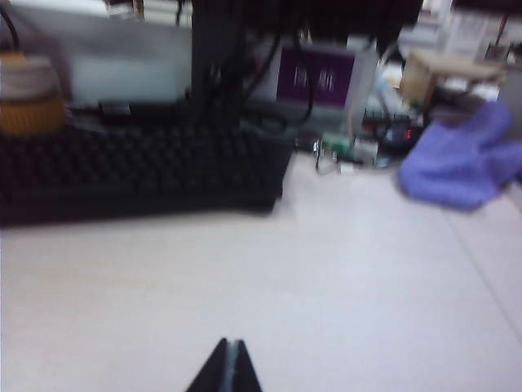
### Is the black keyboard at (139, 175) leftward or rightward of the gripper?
left

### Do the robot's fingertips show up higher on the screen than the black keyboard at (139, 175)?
no

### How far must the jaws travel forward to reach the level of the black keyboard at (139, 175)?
approximately 30.7 centimeters

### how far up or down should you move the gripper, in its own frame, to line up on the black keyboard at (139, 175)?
down 10.1 centimeters

